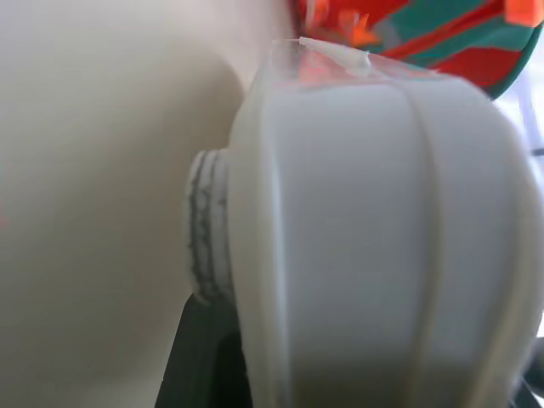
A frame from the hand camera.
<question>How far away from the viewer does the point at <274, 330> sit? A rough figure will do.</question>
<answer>About 6 cm.</answer>
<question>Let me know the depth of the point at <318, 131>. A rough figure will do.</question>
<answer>It's roughly 6 cm from the lens.</answer>
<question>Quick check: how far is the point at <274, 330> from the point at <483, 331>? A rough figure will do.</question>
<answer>That's roughly 4 cm.</answer>
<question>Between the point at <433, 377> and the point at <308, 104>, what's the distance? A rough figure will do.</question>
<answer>About 5 cm.</answer>
